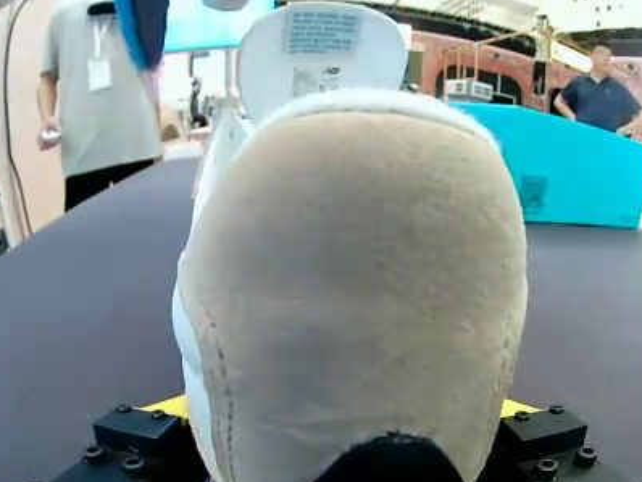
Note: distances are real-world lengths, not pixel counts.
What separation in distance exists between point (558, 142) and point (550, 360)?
0.305 metres

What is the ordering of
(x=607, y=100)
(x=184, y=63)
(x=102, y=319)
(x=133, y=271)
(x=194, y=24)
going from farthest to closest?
(x=184, y=63)
(x=607, y=100)
(x=194, y=24)
(x=133, y=271)
(x=102, y=319)

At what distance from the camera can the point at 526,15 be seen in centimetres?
464.4

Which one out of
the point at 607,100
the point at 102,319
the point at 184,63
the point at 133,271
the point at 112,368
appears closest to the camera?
the point at 112,368

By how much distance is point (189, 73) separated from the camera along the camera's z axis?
13.198 ft

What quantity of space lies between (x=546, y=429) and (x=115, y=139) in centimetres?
121.9

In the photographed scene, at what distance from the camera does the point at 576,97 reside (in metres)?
1.741

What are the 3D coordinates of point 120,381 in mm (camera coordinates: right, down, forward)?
(-106, 70, 144)

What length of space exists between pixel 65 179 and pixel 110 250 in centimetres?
88.2

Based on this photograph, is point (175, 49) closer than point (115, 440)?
No

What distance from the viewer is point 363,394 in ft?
0.164

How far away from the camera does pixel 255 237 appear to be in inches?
2.09

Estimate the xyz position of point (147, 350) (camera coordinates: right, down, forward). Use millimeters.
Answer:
(-100, 60, 168)

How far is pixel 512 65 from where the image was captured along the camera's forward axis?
15.790ft

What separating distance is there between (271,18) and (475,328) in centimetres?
14.1

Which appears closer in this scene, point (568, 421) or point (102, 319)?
point (568, 421)

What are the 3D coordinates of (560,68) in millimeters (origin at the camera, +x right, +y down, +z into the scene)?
(3844, -2965, 4036)

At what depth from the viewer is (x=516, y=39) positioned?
4.725 m

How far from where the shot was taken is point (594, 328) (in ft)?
0.565

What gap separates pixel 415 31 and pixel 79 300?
22.219 ft

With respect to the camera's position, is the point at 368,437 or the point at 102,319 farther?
the point at 102,319

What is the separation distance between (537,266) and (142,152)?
1173 millimetres

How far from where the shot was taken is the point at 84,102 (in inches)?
33.27
